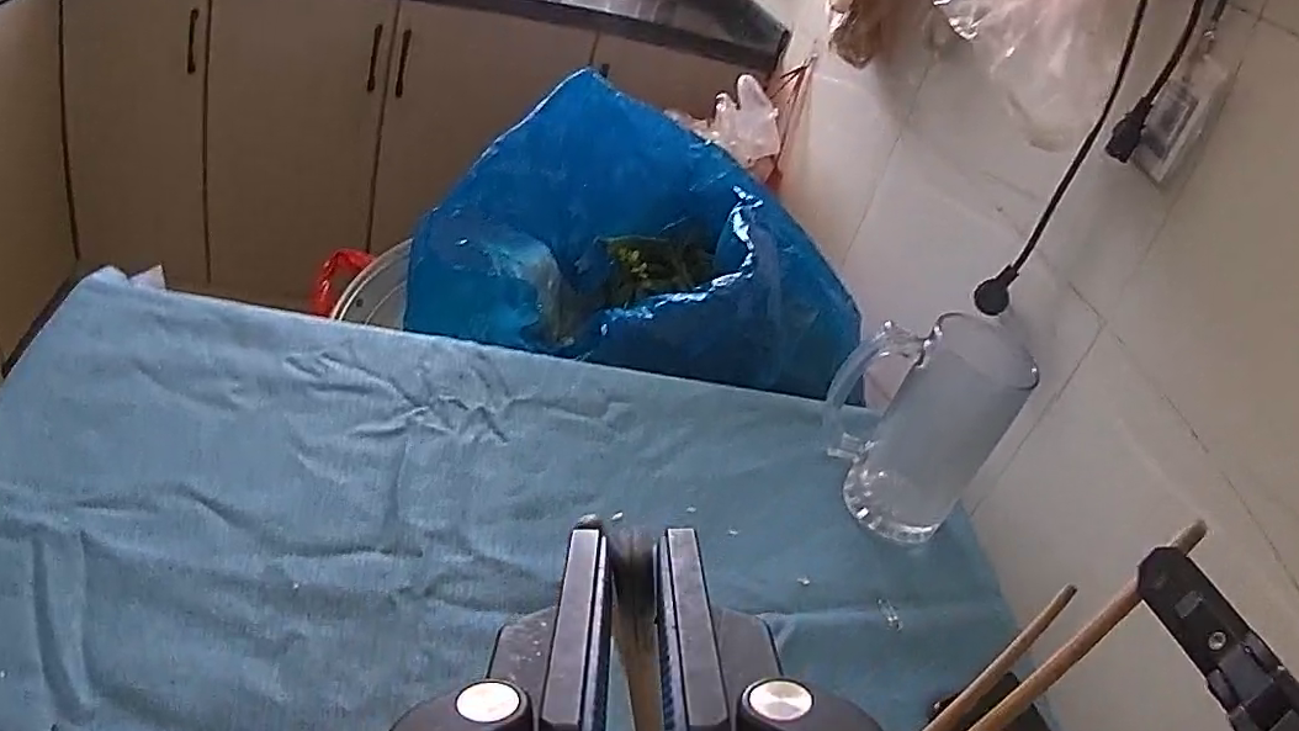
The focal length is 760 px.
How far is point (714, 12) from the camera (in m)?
1.52
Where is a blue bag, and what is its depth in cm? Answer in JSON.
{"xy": [508, 263], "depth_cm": 74.3}
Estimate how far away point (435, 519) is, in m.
0.42
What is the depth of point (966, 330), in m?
0.47
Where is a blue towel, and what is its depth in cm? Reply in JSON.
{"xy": [207, 524], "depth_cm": 36.1}
